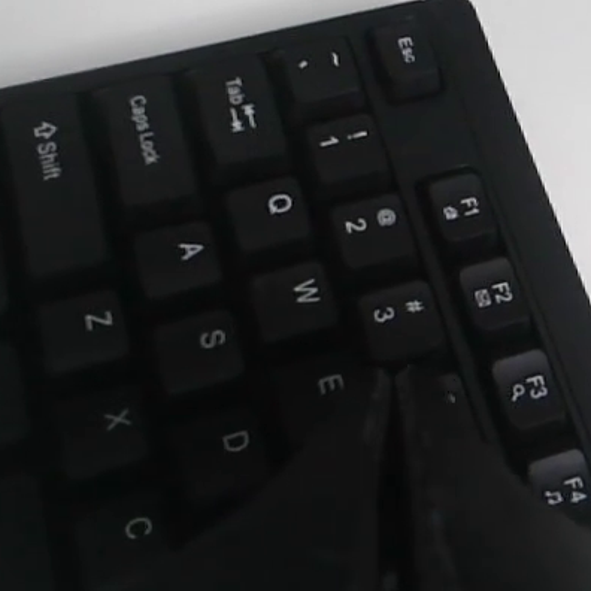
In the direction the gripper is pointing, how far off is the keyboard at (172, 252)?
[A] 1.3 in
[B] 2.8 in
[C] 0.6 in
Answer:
A
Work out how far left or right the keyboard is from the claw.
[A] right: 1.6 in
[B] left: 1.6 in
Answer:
B
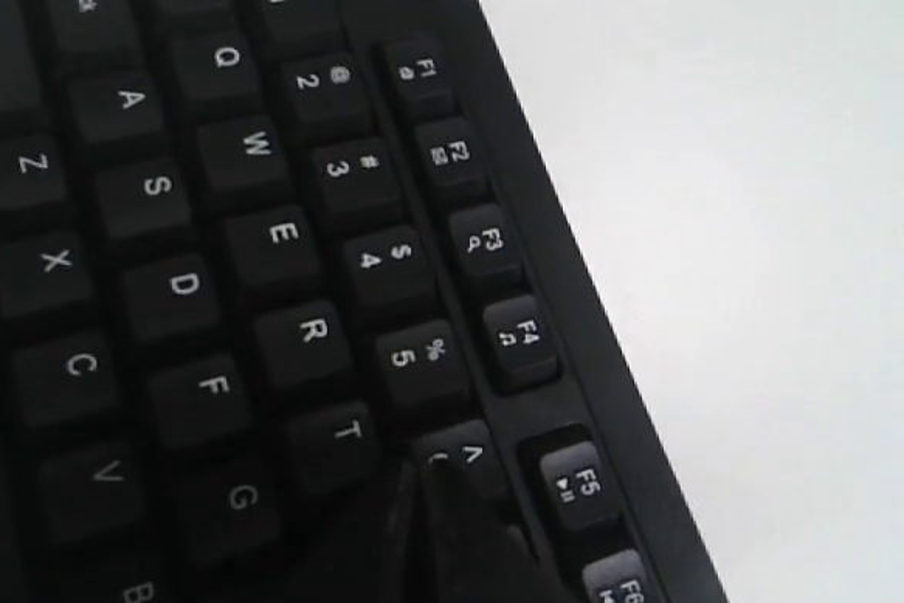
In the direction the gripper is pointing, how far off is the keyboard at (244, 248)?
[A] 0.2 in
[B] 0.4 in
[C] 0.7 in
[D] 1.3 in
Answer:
D
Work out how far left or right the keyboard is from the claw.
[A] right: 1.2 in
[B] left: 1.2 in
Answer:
B
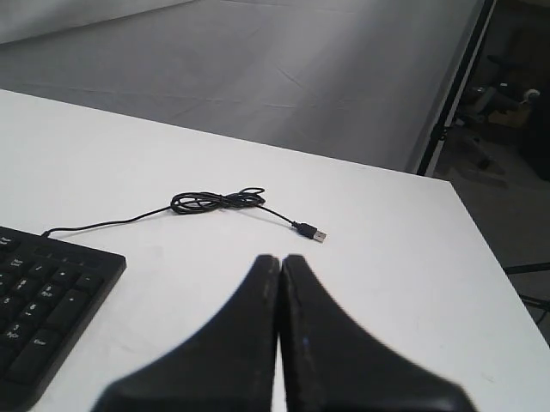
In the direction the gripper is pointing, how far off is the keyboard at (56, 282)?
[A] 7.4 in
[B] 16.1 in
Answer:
A
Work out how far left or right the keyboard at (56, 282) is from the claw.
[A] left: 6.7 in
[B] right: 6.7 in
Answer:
A
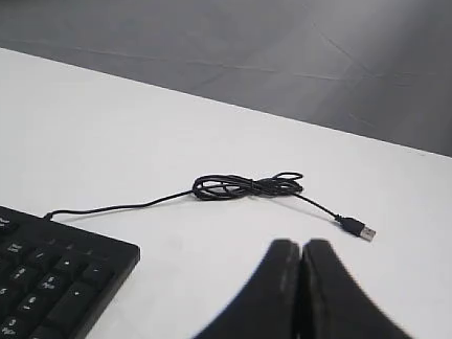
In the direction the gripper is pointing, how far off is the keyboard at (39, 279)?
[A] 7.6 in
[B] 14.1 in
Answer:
A
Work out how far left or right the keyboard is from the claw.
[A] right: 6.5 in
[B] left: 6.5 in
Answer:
B
